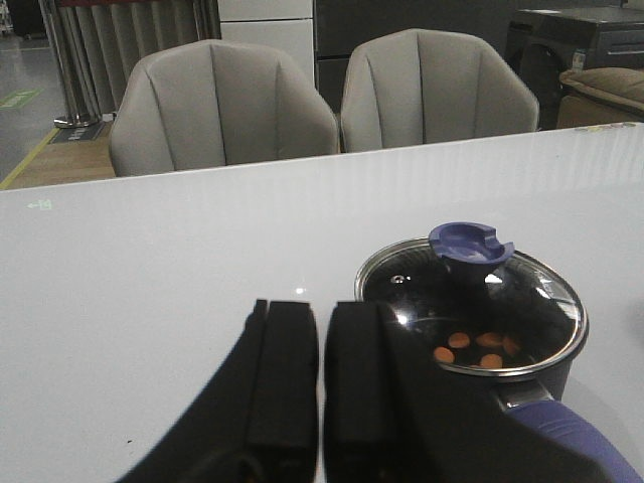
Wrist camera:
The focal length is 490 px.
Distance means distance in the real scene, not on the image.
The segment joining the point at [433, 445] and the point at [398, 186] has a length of 29.1 inches.
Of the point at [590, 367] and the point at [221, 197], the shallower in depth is the point at [590, 367].
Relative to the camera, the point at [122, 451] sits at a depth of 14.9 inches.
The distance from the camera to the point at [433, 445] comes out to 2.7 inches.
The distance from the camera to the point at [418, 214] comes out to 27.8 inches.
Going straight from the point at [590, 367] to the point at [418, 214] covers 12.5 inches.
